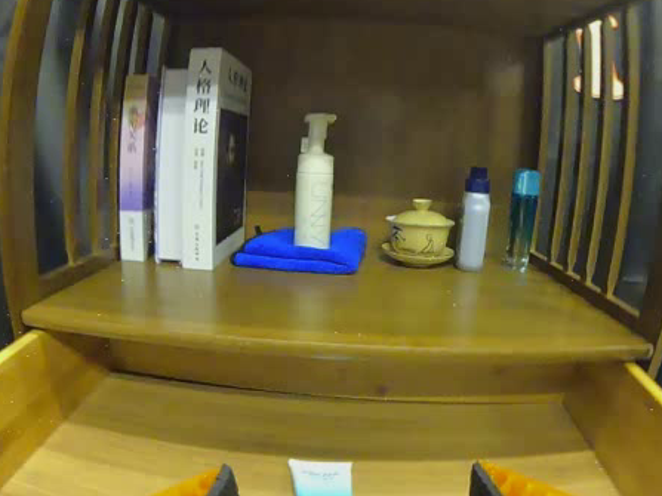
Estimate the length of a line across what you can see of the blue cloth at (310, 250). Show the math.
True span ≈ 13.3 cm
Edge pixels: (240, 250), (363, 250)
Span in pixels = 363 - 240 = 123 px
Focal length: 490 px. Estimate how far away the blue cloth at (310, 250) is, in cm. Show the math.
Distance = focal length · true span / span in pixels = 490 · 13.3 / 123 = 53.0 cm
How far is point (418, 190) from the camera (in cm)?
62.9
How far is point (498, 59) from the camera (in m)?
0.577
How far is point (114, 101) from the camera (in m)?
0.442
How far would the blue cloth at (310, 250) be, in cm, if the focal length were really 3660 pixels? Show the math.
Distance = focal length · true span / span in pixels = 3660 · 13.3 / 123 = 395.8 cm
